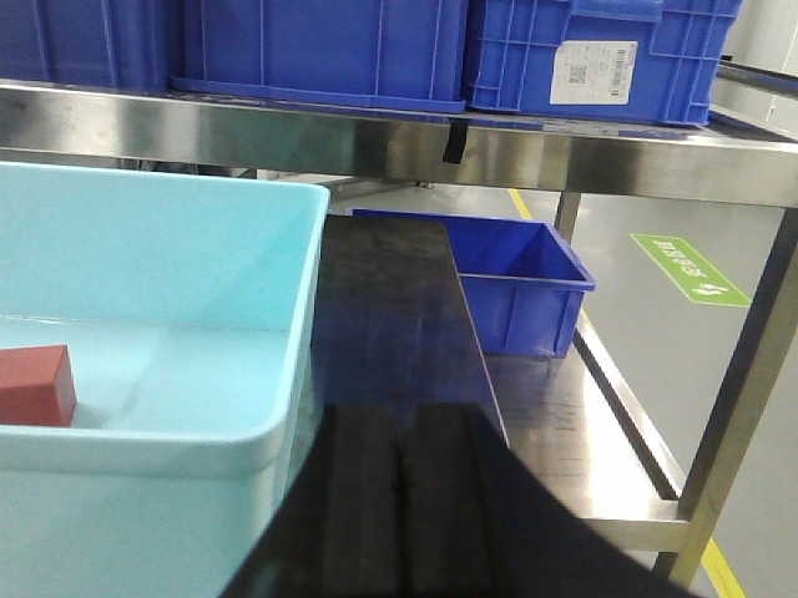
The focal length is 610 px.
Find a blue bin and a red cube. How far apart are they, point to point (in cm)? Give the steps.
Blue bin: pixel (636, 61), depth ≈ 76.8 cm
Red cube: pixel (38, 389), depth ≈ 28.0 cm
Difference in the image plane ≈ 55.7 cm
Depth difference = 76.8 − 28.0 = 48.8 cm
Total distance = √(difference in the image plane² + depth difference²) = √(55.7² + 48.8²) = 74.1 cm
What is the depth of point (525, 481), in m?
0.087
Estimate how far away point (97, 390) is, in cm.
33.5
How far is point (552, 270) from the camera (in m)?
1.325
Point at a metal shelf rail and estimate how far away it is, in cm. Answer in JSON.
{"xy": [732, 161], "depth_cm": 60.8}
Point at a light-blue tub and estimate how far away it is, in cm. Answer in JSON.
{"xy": [172, 280], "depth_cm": 39.0}
